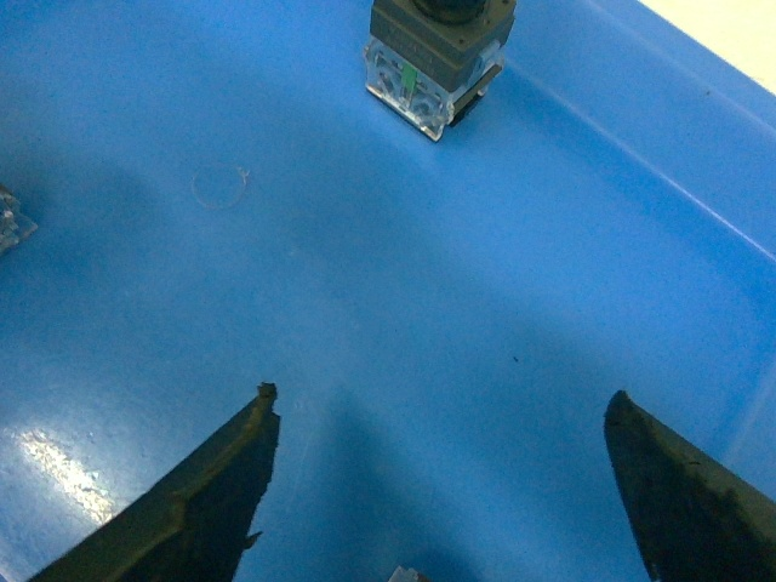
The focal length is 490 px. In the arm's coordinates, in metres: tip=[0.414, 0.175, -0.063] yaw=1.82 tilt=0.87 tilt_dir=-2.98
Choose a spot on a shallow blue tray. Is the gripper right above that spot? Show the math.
Shallow blue tray: at (449, 302)
Going straight down, the gripper lands at: (420, 427)
Gap right in the picture ≈ 0.008 m
Gap up in the picture ≈ 0.036 m
Picture right, in the arm's axes = (cos(yaw), sin(yaw)) = (cos(1.82), sin(1.82)) = (-0.247, 0.969)
Picture up, in the arm's axes = (-sin(yaw), cos(yaw)) = (-0.969, -0.247)
Move = gap right · picture right + gap up · picture up = 0.008 · (-0.247, 0.969) + 0.036 · (-0.969, -0.247) = (-0.037, -0.001) m
New position = tip + move = (0.414, 0.175) + (-0.037, -0.001) = (0.377, 0.174) m
Length of the move = √((-0.037)² + (-0.001)²) = 0.037 m
Lined up (within 0.02 m)? 0.037 ≥ 0.02, so no
